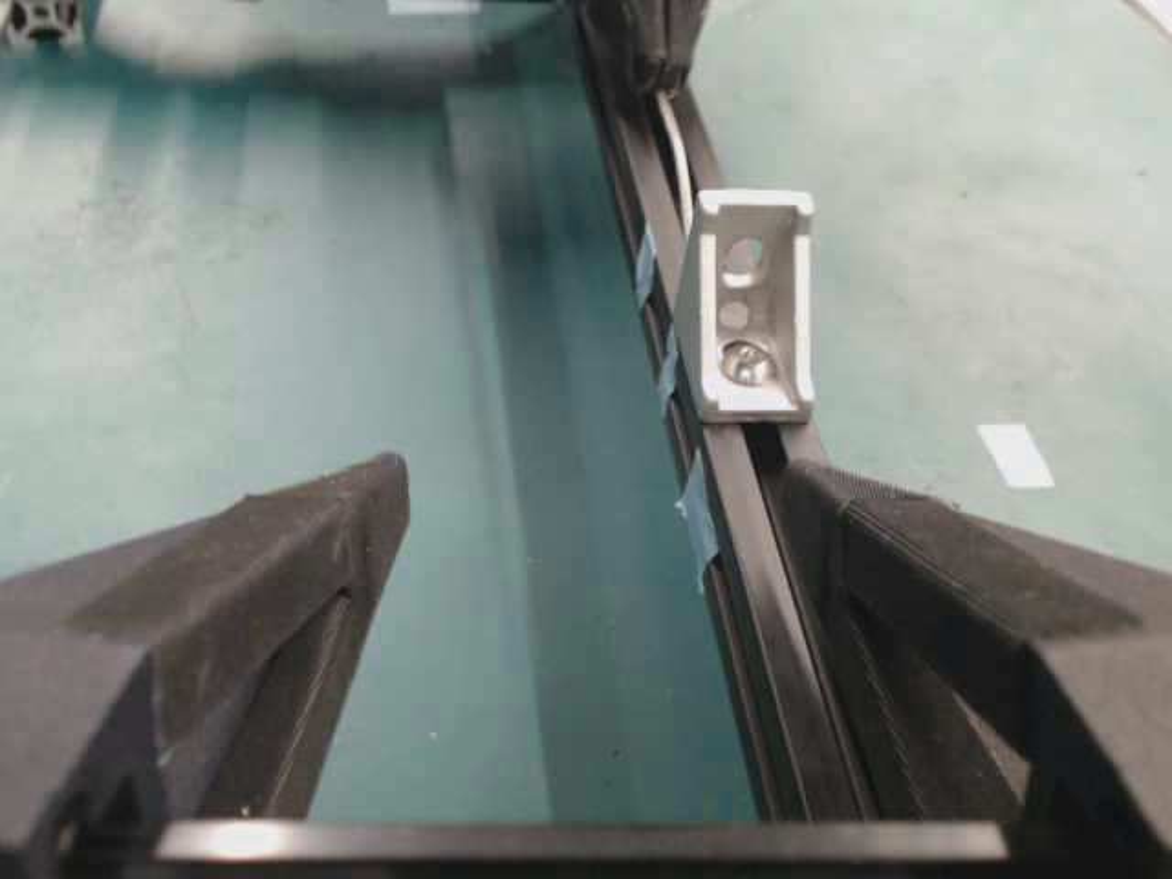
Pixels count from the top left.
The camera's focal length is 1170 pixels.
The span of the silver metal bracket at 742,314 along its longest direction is 0.038 metres.
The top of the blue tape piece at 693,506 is 0.029 metres above the table.
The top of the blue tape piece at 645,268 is 0.034 metres above the table.
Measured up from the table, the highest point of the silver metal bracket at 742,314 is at 0.062 metres.
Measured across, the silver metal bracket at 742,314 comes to 0.023 metres.
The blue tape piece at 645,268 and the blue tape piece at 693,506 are 0.056 metres apart.
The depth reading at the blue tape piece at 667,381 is 0.214 metres.
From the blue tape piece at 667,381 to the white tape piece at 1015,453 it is 0.083 metres.
